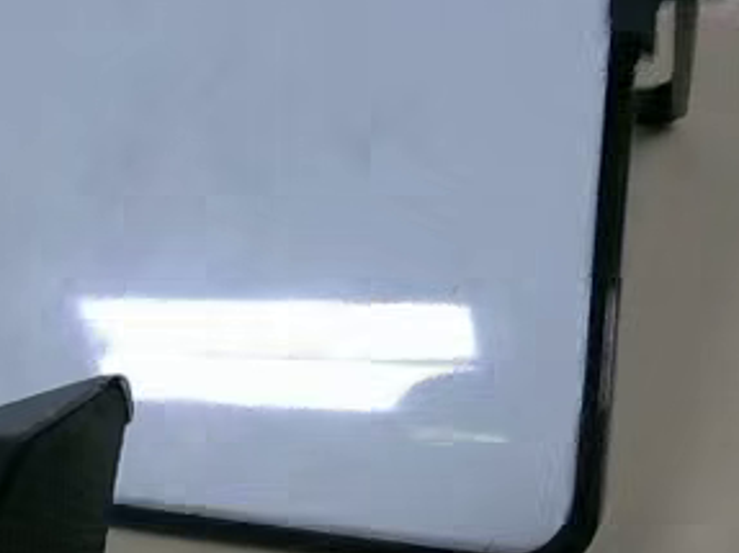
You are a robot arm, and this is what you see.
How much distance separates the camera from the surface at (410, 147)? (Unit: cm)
19.5
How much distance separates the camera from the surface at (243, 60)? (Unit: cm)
20.9
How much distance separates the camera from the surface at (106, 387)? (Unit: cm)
9.8
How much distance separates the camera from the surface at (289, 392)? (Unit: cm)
18.8
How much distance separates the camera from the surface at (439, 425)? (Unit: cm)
18.0
